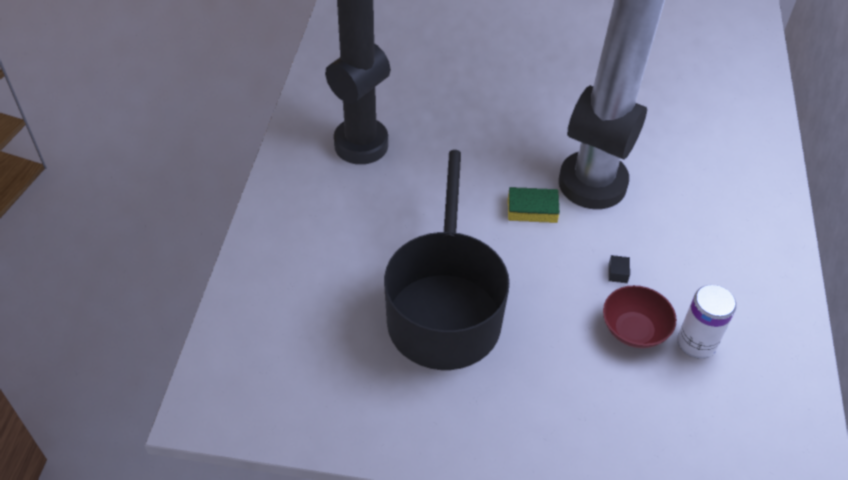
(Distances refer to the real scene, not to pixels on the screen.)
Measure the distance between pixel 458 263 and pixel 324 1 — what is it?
847mm

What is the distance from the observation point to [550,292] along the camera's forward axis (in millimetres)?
1580

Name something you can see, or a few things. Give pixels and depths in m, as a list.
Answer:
- bowl [639, 316]: 1.546 m
- pot [446, 292]: 1.571 m

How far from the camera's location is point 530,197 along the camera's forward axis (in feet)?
5.514

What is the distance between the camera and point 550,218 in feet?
5.481

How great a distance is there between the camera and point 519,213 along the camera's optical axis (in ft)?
5.463

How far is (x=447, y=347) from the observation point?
1.421 metres

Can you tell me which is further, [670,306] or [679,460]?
[670,306]

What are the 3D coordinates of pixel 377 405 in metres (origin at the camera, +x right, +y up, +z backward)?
(-0.073, -0.260, -1.433)

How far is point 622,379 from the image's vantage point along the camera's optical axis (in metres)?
1.472

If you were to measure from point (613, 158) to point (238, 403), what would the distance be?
0.779 metres

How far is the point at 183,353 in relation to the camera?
148.7cm

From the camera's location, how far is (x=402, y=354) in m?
1.494

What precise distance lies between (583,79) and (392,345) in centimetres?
78.2

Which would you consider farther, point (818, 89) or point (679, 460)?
point (818, 89)

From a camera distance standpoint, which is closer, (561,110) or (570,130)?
(570,130)

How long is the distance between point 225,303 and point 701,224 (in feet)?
2.864

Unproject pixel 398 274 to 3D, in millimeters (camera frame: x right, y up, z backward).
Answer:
(-43, -58, -1529)
